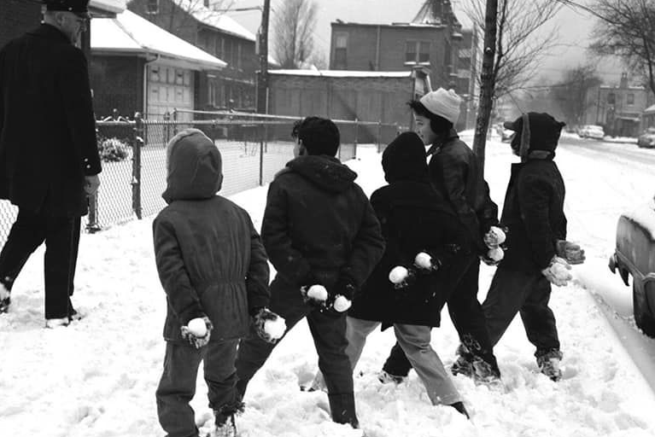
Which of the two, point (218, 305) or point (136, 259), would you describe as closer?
point (218, 305)

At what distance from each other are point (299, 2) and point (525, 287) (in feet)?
203

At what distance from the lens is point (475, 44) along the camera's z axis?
59.6 feet

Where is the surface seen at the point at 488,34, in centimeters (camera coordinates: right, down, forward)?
(180, -207, 822)

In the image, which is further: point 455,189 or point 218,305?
point 455,189

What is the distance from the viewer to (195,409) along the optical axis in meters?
3.65

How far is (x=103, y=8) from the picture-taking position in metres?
15.3

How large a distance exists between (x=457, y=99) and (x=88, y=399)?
2570 millimetres

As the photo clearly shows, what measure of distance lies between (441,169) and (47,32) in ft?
8.29

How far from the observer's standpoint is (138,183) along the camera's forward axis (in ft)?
28.1

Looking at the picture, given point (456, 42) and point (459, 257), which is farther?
point (456, 42)

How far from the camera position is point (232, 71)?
4979 centimetres

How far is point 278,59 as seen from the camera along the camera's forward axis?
64.2 metres

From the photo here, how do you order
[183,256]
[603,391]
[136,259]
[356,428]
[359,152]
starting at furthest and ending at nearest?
[359,152], [136,259], [603,391], [356,428], [183,256]

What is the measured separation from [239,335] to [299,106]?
32.0m

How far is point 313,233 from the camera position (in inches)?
133

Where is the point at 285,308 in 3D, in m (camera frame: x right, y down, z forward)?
(-0.20, 0.43, 3.48)

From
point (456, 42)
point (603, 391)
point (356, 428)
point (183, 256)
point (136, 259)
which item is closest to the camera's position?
point (183, 256)

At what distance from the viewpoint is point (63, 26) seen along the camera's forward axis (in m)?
4.48

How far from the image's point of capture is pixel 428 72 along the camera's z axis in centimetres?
4022

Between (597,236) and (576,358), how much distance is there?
20.7 feet

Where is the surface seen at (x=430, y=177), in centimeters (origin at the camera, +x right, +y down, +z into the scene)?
(58, -23, 407)

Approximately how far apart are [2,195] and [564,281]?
3513 millimetres
